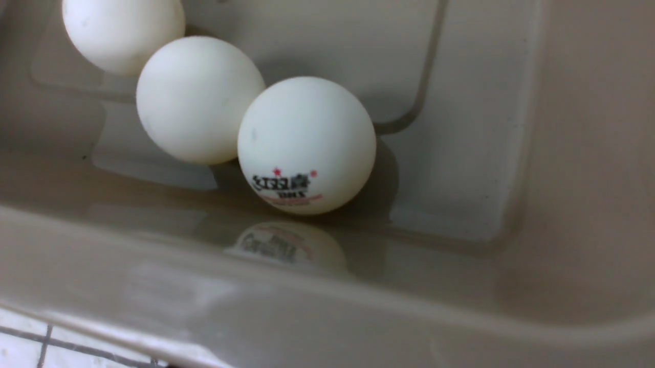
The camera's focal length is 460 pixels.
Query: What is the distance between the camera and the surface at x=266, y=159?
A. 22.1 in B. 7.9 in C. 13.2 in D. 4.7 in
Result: D. 4.7 in
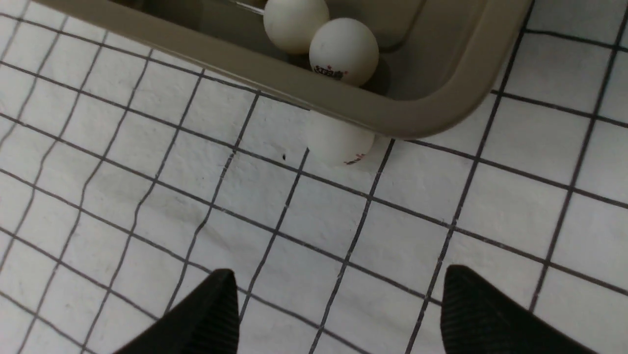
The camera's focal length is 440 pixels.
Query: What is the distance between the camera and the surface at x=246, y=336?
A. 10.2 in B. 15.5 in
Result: A. 10.2 in
